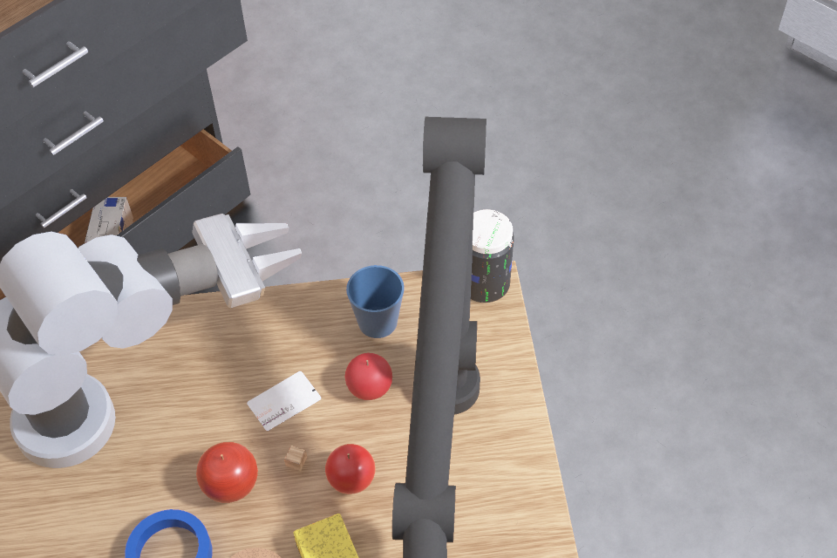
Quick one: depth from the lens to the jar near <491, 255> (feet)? 5.1
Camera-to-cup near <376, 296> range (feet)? 5.3
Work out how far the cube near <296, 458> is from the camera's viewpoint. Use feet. 4.8
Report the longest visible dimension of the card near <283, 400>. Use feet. 0.3
